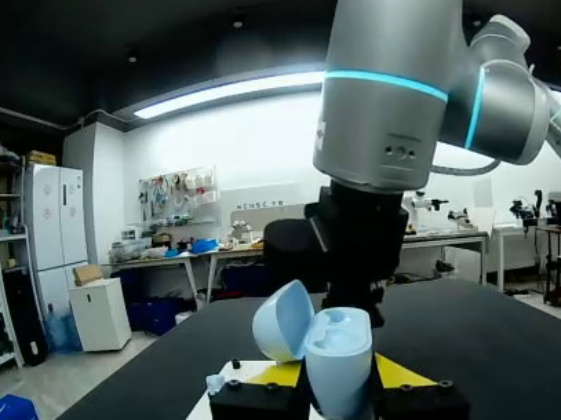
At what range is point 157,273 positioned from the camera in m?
3.240

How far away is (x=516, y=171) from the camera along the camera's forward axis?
2620 millimetres

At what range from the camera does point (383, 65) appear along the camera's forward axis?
163mm

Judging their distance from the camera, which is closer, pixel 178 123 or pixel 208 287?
pixel 208 287

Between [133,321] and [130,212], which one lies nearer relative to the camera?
[133,321]

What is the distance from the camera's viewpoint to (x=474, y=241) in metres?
2.011

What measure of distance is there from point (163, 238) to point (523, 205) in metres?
4.099

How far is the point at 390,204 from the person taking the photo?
0.697 ft

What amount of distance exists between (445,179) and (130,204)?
12.941ft

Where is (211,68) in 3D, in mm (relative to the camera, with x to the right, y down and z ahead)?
(-855, -1621, 3005)

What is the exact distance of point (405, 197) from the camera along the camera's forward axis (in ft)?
8.496

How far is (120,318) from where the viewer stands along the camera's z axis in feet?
7.596

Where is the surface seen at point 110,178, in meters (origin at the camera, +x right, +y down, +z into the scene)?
(-2.302, -0.486, 3.428)

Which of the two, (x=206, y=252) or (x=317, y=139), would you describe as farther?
(x=206, y=252)

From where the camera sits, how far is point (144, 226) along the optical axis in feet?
11.609

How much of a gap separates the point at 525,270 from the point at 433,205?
1.689 meters

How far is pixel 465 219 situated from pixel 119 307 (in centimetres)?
324.1
